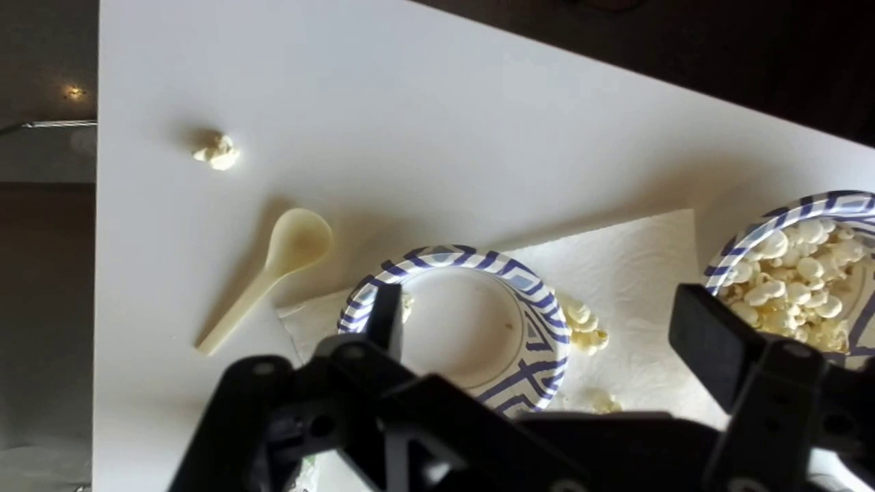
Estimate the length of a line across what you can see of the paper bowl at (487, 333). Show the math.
Real size ≈ 13.2 cm
Edges: (377, 273), (566, 364)
Apparent size = √((566 − 377)² + (364 − 273)²) = 210 px
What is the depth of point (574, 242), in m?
0.322
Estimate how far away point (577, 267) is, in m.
0.330
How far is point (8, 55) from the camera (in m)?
1.028
